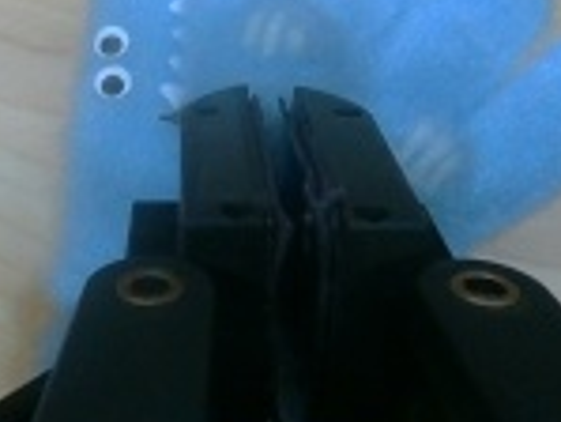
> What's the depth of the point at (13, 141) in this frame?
17.5 centimetres
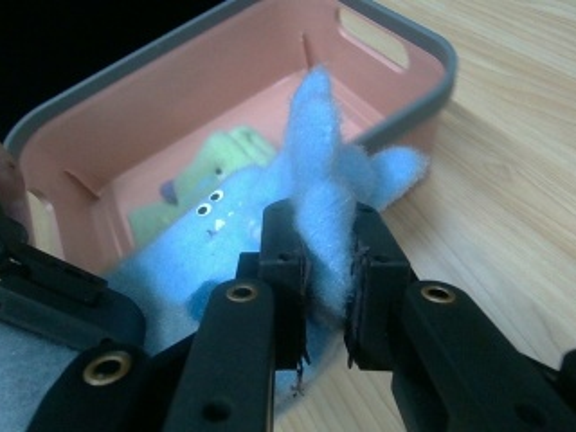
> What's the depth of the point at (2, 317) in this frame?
8.9 centimetres
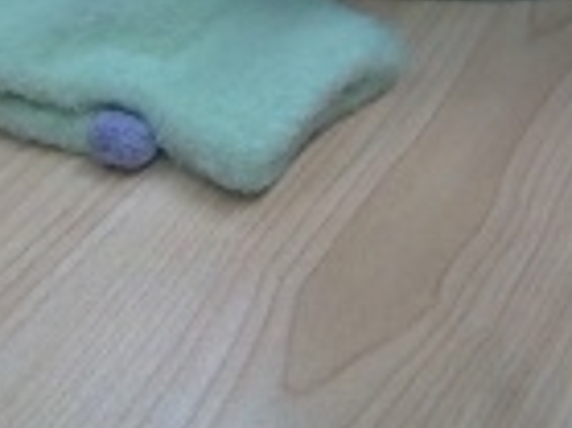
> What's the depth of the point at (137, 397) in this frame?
15.3 centimetres
